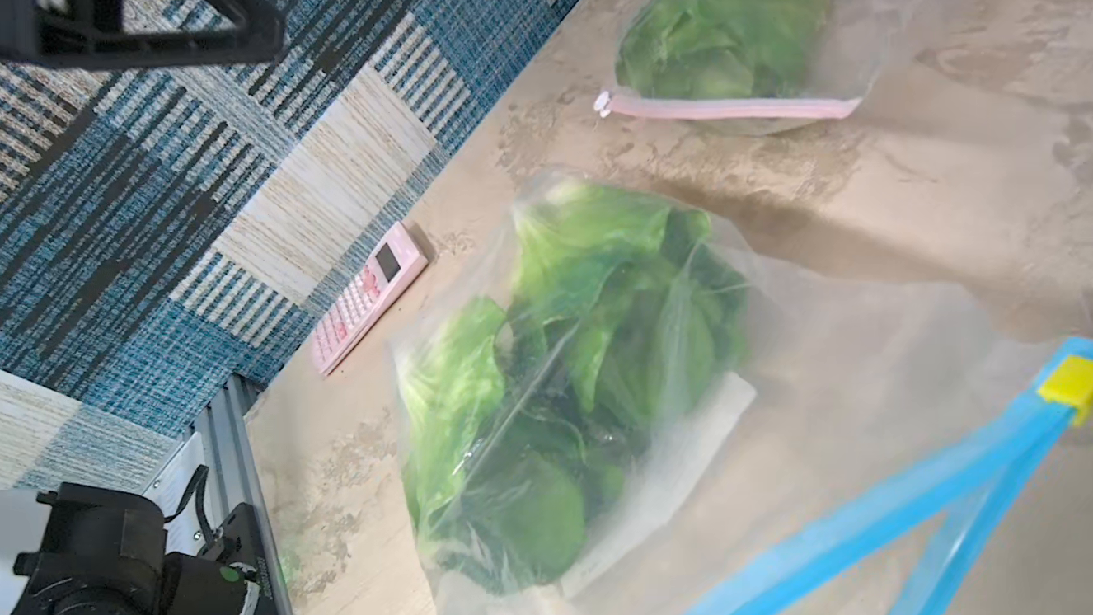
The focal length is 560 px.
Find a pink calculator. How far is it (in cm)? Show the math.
Location: (396, 261)
Opposite edges: (312, 354), (413, 241)
Size in pixels = √((413 - 312)² + (354 - 241)²) = 152 px
Real size ≈ 15.2 cm
Distance from the camera = focal length · real size / size in pixels = 560 · 15.2 / 152 = 56.0 cm
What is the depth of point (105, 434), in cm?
63.0
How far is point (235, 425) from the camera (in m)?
0.615
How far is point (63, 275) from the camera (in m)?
0.548
